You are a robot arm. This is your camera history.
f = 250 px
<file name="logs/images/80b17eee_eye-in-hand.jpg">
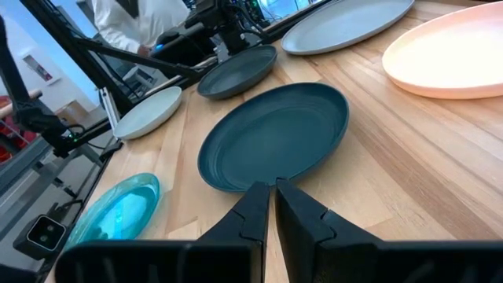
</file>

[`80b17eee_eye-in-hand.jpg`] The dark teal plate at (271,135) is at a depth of 35.3 cm.
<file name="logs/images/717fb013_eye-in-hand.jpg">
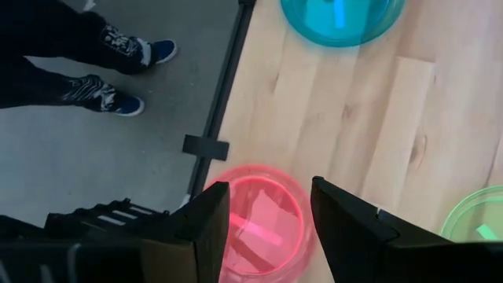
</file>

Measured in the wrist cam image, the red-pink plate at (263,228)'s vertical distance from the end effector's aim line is 16.1 cm down.
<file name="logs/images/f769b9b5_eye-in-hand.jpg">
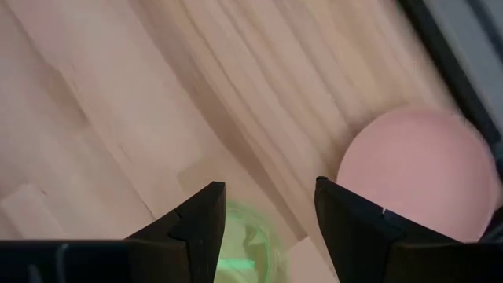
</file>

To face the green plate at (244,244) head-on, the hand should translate 1.8 cm left and 17.2 cm down.
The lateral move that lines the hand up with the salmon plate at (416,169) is 21.1 cm right.
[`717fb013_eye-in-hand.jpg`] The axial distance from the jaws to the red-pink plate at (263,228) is 17.0 cm.
